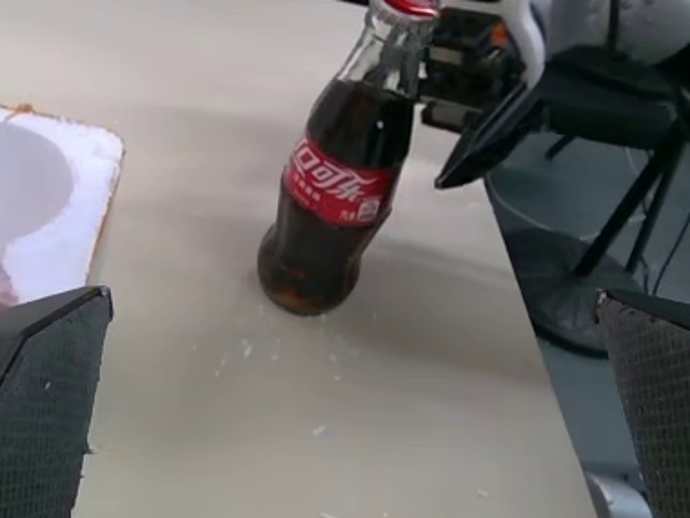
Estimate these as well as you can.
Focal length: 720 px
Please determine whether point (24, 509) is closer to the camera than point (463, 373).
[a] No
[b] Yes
b
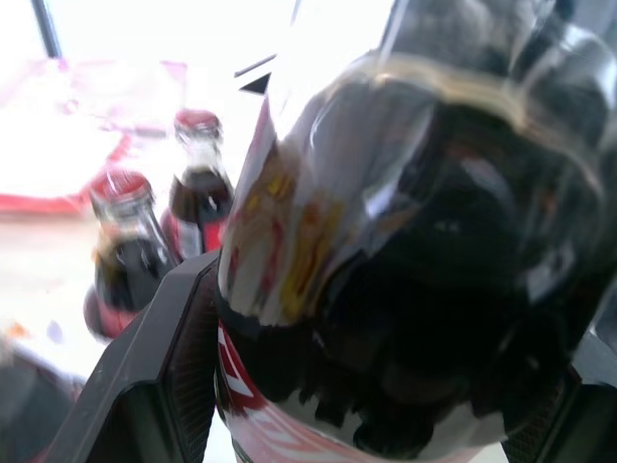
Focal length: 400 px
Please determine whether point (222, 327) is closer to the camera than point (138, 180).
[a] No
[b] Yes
b
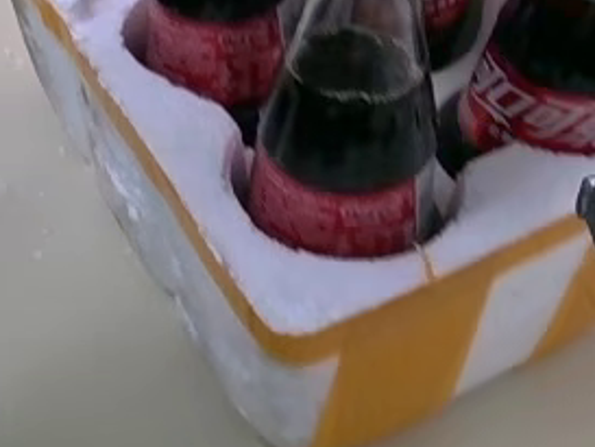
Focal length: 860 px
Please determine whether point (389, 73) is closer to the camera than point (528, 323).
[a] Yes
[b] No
a
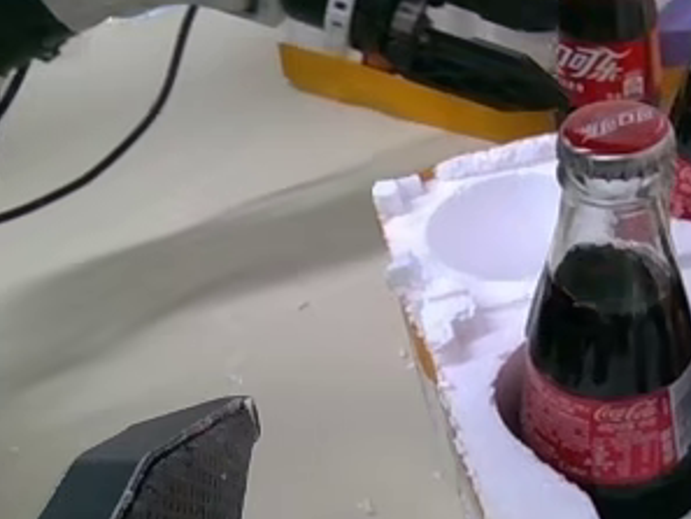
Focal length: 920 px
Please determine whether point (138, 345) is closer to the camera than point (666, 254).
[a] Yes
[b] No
b
